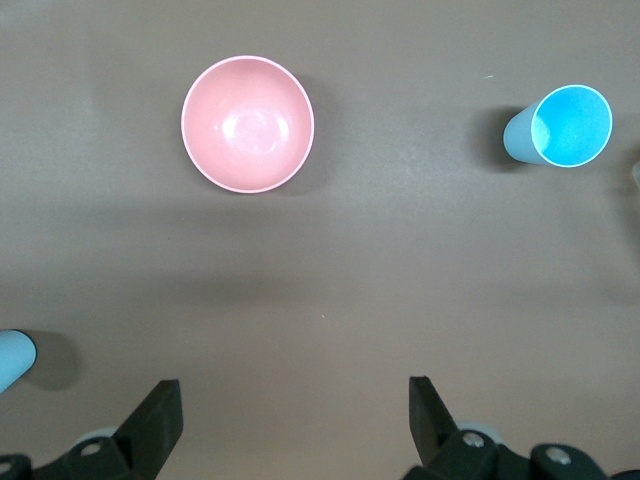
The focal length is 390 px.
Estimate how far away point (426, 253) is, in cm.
46.2
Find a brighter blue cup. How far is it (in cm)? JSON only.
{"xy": [563, 130], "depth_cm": 41.8}
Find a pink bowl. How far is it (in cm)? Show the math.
Position in the image: (247, 114)
Edge pixels: (247, 56), (247, 192)
Size in pixels = 192 - 56 = 136 px
Real size: about 13.6 cm
Depth = focal length * real size / size in pixels = 390 * 13.6 / 136 = 39.0 cm
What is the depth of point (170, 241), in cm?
46.1
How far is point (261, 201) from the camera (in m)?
0.454
